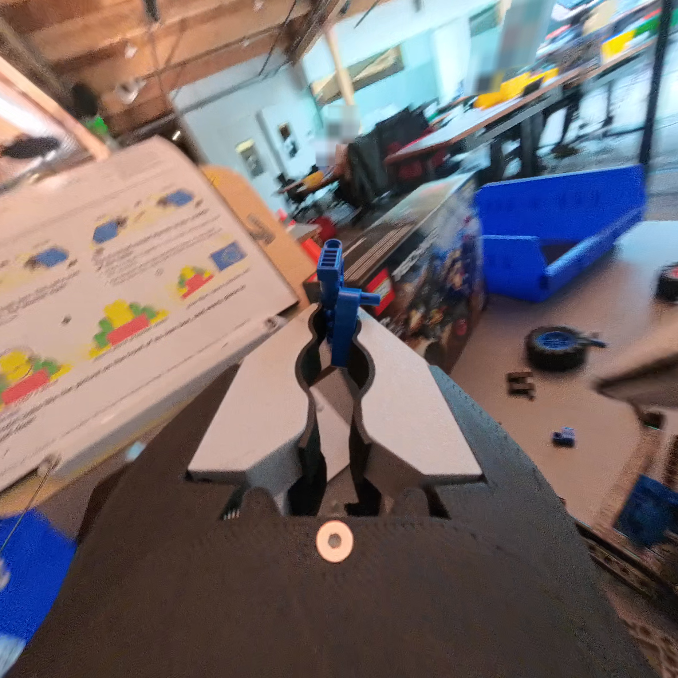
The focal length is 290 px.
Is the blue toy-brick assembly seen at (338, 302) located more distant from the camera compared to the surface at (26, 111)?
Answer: no
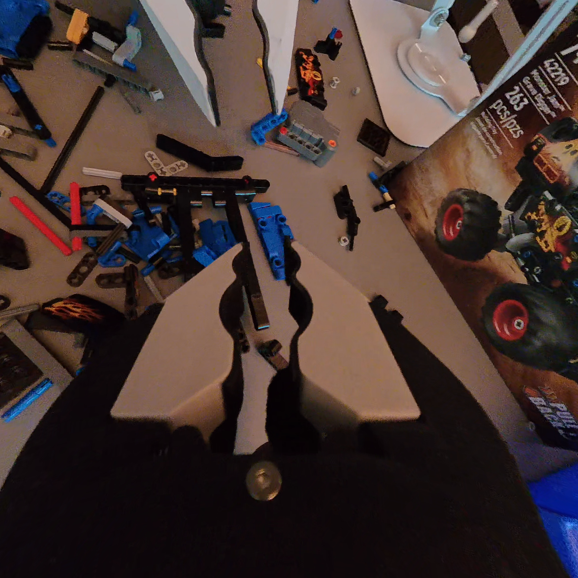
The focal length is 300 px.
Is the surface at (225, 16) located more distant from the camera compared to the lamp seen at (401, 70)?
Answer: no
